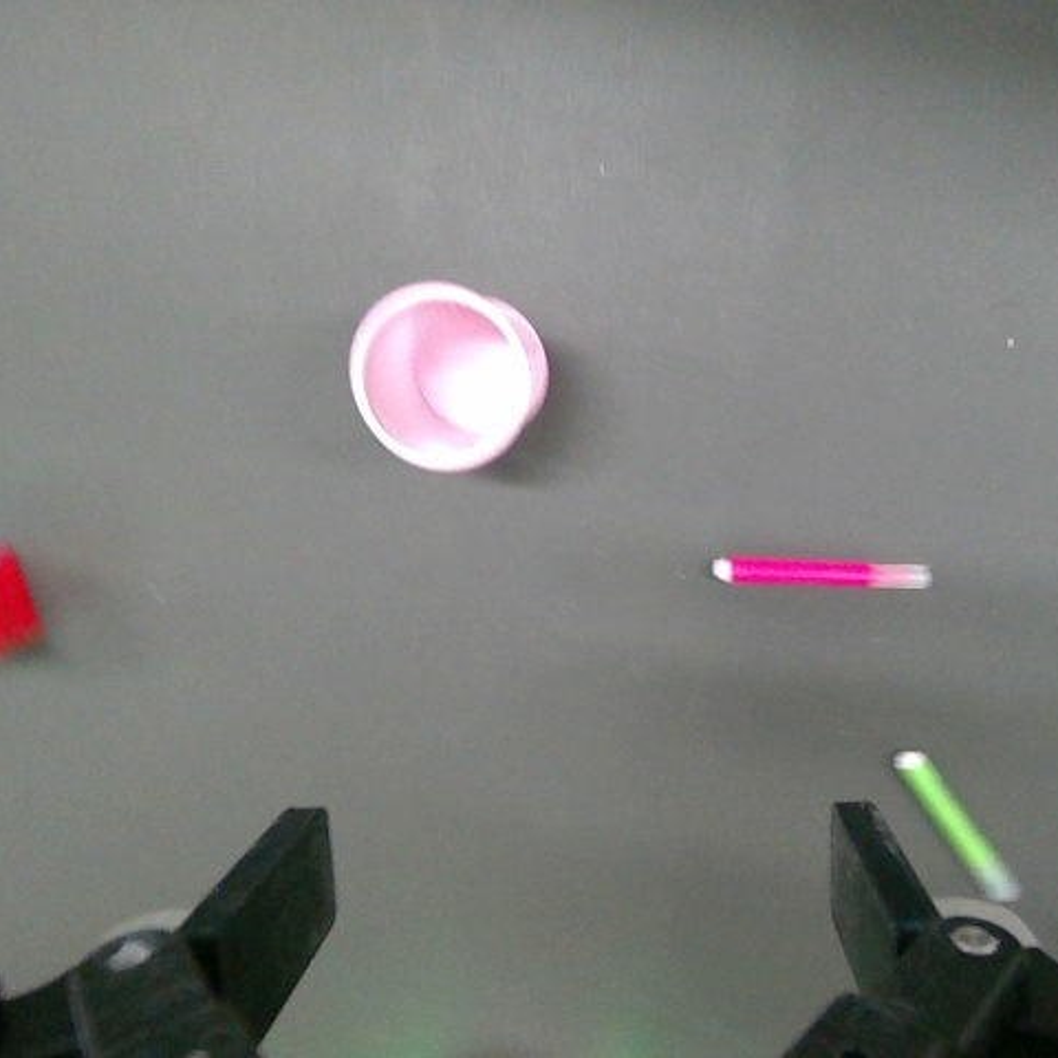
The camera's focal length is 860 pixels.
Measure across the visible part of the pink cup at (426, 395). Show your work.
Real span: about 9.3 cm
Edges: (386, 446), (499, 303)
Apparent span = sqrt((499 - 386)^2 + (446 - 303)^2) = 182 px
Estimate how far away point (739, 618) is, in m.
0.558
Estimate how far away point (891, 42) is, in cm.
47.4
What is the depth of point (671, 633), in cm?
56.2
